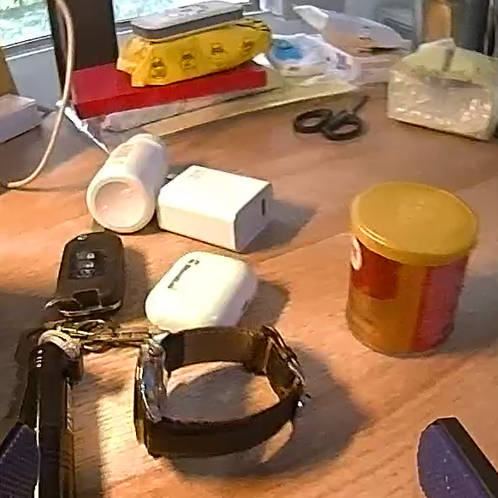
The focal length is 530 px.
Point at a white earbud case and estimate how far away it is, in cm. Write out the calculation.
Location: (202, 290)
Edges: (147, 296), (258, 284)
Apparent size = √((258 - 147)² + (296 - 284)²) = 112 px
Real size ≈ 5.4 cm
Distance from the camera = focal length · real size / apparent size = 530 · 5.4 / 112 = 25.6 cm
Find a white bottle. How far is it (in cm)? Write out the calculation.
Location: (127, 183)
Edges: (96, 172), (159, 192)
Apparent size = √((159 - 96)² + (192 - 172)²) = 66 px
Real size ≈ 4.0 cm
Distance from the camera = focal length · real size / apparent size = 530 · 4.0 / 66 = 32.1 cm
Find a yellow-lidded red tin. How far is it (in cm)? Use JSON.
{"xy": [407, 273], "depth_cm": 20.4}
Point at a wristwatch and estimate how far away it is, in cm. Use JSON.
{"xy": [219, 393], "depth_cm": 22.4}
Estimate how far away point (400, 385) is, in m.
0.220
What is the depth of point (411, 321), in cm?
21.9
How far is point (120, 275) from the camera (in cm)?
27.0
